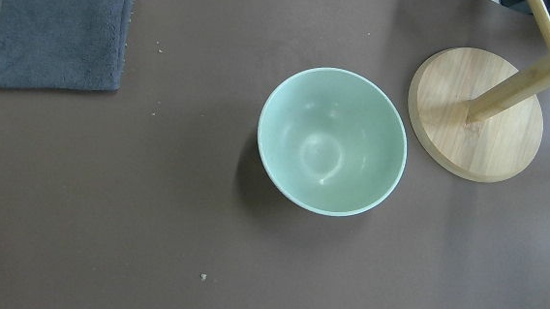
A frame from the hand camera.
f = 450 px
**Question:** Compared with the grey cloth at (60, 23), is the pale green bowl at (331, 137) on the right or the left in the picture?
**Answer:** right

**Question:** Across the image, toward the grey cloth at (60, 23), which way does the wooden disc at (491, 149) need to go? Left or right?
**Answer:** left

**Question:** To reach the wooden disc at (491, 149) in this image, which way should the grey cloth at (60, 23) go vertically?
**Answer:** down

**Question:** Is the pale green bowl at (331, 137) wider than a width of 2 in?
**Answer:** yes

